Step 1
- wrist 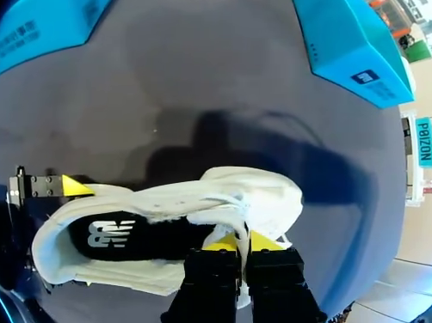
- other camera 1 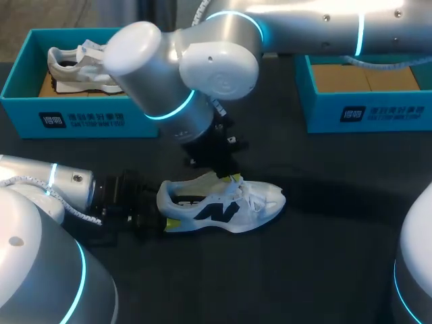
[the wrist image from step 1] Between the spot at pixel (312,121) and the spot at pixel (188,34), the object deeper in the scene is the spot at pixel (312,121).
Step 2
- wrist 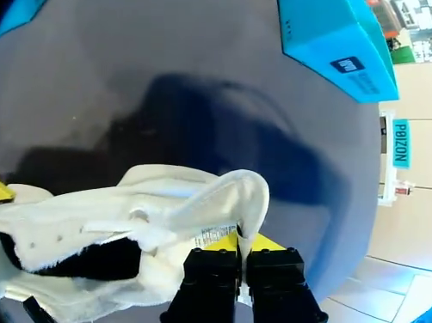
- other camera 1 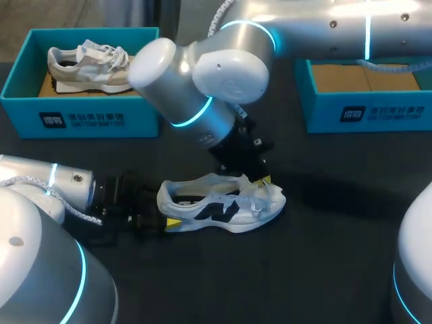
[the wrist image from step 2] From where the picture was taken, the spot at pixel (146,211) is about 4.9 inches away.
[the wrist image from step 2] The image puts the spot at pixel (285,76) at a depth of 9.9 inches.
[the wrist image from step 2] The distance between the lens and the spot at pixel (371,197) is 19.1 inches.
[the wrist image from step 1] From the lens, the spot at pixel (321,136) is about 11.3 inches away.
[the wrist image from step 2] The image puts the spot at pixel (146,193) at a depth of 5.1 inches.
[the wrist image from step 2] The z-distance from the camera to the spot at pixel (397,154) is 34.9 inches.
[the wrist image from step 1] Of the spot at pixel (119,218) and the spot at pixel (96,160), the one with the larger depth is the spot at pixel (96,160).
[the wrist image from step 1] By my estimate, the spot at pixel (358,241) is 12.4 inches from the camera.
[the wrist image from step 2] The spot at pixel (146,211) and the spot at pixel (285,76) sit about 10.5 inches from each other.
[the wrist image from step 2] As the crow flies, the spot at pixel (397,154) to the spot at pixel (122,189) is 65.5 inches.
